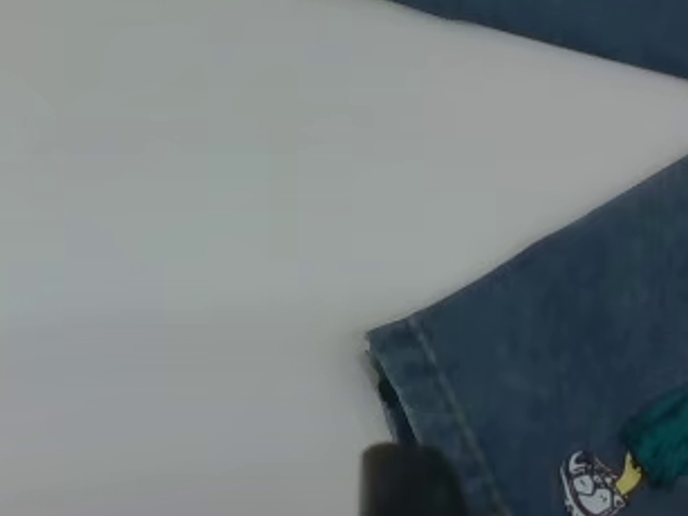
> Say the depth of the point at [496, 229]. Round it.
Approximately 54 cm.
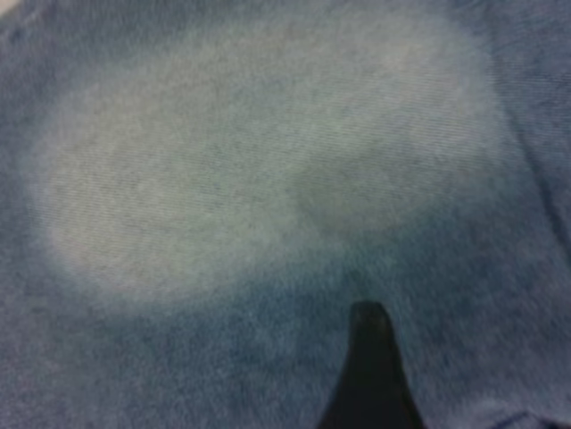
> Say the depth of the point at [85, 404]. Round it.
Approximately 22 cm.
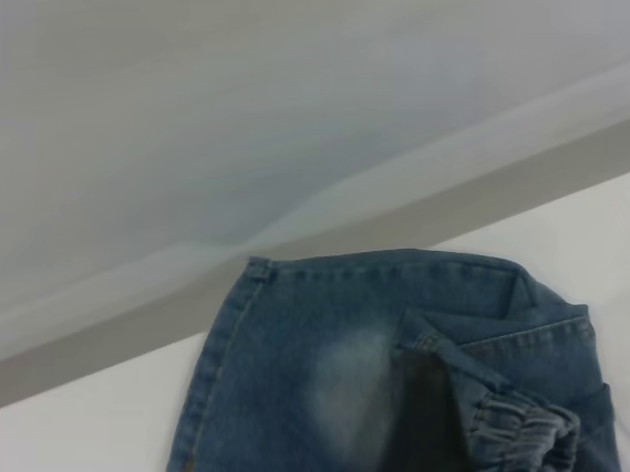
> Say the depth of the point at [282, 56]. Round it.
Approximately 49 cm.
